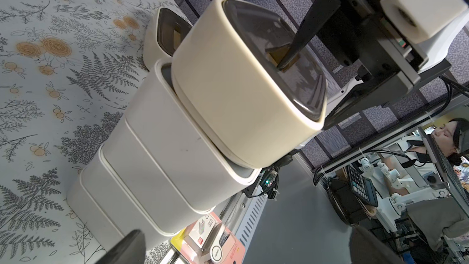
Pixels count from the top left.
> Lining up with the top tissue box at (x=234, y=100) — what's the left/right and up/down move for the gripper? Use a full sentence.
In the plane perpendicular to the gripper's axis, the tool must move to align with the top tissue box at (x=234, y=100) by 0.7 cm to the left and 3.6 cm up.
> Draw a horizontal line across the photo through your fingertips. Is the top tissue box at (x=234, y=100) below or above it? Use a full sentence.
In the photo, the top tissue box at (x=234, y=100) is above the fingertips.
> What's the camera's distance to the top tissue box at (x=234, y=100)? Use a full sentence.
The camera is separated from the top tissue box at (x=234, y=100) by 13.6 cm.
